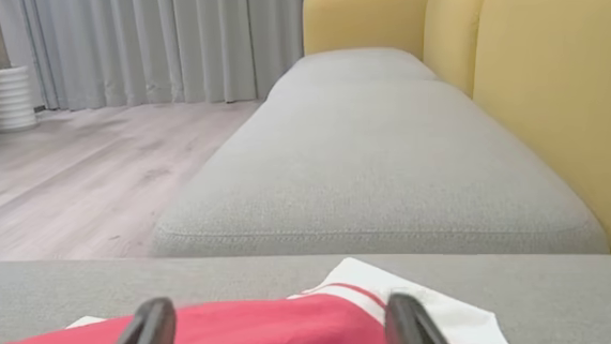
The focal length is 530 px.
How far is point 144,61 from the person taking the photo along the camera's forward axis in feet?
13.109

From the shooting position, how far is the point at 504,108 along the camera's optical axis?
122.7cm

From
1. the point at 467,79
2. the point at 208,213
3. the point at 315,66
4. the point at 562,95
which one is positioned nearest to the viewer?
the point at 208,213

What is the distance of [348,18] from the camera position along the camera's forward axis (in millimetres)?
2893

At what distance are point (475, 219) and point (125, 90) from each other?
12.630 feet

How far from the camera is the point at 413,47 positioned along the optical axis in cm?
286.7

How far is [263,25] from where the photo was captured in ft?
12.683

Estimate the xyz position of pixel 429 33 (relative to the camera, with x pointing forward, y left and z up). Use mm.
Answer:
(2522, -546, 597)

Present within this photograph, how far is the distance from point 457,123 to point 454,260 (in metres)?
0.597

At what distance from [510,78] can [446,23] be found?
3.079 ft

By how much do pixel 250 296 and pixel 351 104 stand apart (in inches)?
34.61

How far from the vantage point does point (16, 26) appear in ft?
12.570

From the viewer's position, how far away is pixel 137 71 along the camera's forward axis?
158.59 inches

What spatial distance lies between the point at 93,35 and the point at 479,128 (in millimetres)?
3641

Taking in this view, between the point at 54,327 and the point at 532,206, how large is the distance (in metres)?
0.536

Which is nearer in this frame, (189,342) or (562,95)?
(189,342)

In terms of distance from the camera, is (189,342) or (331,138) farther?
(331,138)

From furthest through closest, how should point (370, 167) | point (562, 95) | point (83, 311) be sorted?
point (562, 95)
point (370, 167)
point (83, 311)

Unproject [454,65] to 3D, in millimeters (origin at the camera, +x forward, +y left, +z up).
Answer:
(1847, -483, 336)

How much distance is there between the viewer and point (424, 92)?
1.318 m

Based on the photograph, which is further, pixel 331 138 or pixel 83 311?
pixel 331 138

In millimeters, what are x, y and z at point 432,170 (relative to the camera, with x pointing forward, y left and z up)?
(721, -168, -1)

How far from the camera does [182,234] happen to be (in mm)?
641
